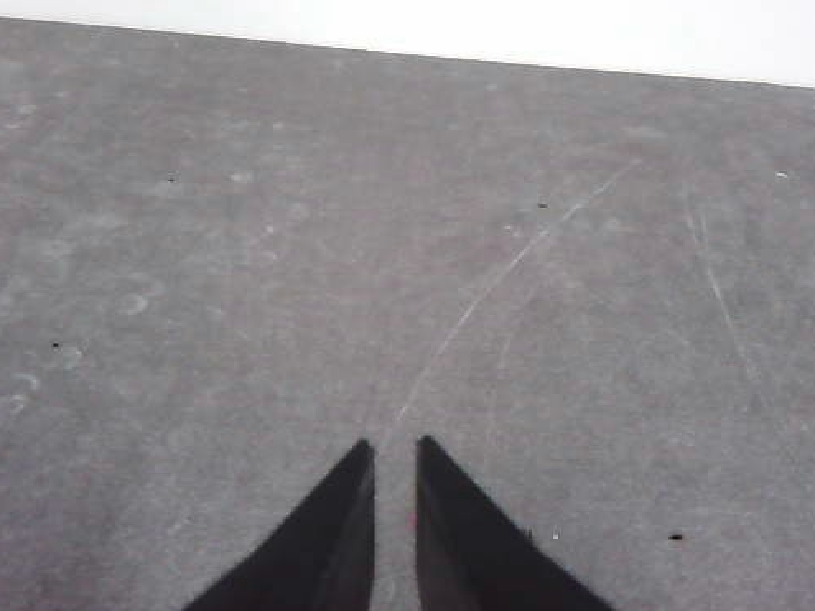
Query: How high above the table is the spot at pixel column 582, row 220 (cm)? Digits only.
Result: 0.0
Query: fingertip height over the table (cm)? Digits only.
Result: 11.7
